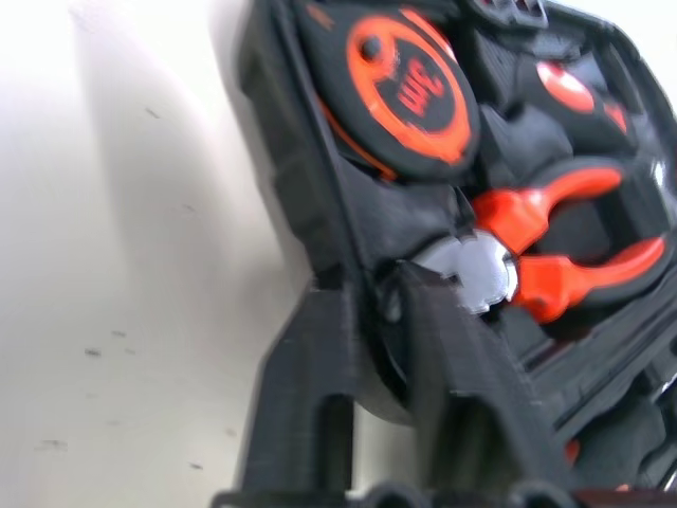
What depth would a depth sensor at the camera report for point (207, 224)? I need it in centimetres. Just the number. 11.1
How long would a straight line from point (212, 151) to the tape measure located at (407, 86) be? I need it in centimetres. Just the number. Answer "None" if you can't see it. 5.7
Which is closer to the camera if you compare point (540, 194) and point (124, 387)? point (124, 387)
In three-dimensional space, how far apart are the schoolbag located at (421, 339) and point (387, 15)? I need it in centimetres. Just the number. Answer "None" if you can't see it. None
